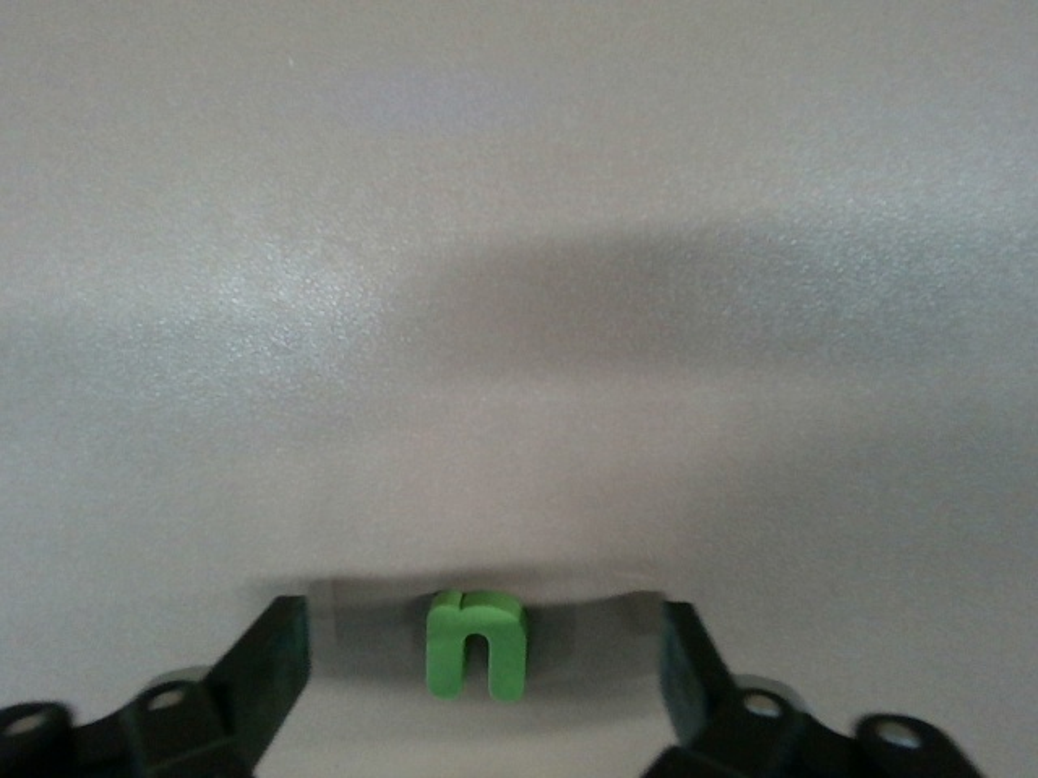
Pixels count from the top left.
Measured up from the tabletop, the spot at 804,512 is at 0.0 cm.
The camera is 14.4 cm above the tabletop.
